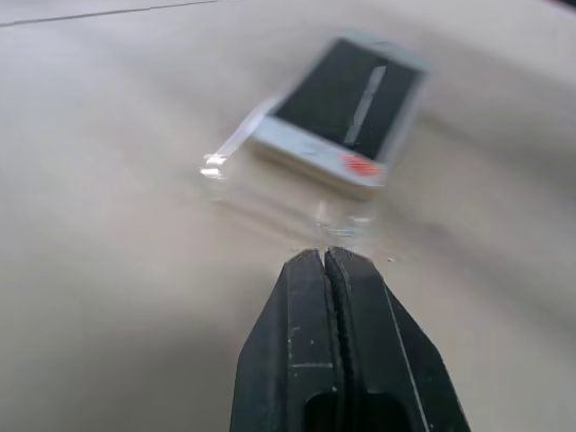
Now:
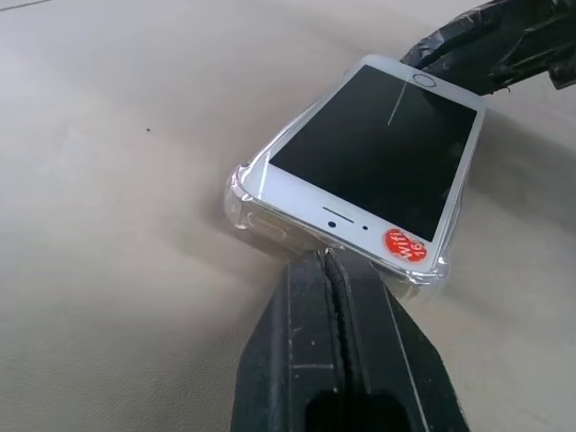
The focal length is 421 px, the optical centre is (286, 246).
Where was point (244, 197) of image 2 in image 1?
moved
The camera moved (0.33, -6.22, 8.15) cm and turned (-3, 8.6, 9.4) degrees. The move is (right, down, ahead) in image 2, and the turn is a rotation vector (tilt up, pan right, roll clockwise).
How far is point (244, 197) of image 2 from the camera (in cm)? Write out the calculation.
Match in image 1: it moved, so can't triangulate
Depth ≈ 10.6 cm
